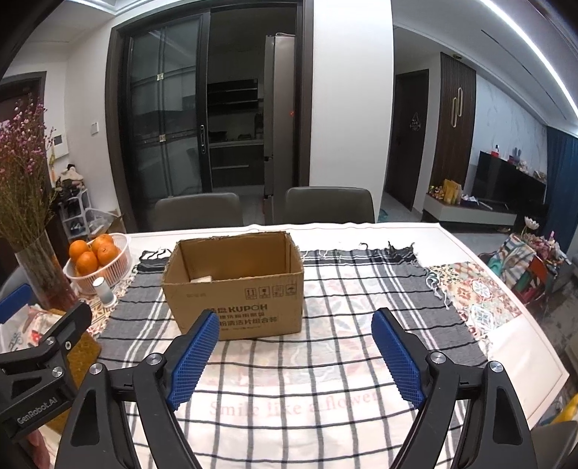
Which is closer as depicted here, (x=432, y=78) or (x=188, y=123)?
(x=188, y=123)

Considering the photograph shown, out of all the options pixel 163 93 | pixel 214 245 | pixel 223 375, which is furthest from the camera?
pixel 163 93

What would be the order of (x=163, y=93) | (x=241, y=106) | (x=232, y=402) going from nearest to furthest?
(x=232, y=402) → (x=163, y=93) → (x=241, y=106)

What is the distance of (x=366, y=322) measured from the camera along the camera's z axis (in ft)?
1.421

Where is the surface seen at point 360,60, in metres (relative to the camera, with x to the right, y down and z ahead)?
(0.475, -1.217, 1.182)

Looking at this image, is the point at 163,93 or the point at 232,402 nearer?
the point at 232,402

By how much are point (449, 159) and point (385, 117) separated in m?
1.622

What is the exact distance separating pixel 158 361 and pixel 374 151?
1731 millimetres

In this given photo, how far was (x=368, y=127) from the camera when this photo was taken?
4.687ft

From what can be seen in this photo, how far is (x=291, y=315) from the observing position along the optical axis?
381mm

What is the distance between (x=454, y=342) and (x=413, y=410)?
194 mm

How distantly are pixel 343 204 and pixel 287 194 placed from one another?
22.6 centimetres

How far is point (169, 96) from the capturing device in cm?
128.0

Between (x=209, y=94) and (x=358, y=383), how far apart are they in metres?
3.882

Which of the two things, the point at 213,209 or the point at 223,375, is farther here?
the point at 213,209

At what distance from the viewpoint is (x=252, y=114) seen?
3.299m

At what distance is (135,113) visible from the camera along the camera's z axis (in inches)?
50.78

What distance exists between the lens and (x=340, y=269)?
1.952ft

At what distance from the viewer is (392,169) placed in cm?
344.4

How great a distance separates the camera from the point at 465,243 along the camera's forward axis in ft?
6.891

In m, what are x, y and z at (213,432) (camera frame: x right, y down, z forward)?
(-0.117, 0.293, 0.229)

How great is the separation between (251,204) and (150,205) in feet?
4.742

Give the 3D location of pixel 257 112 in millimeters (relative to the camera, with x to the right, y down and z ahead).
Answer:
(-512, -1974, 3291)
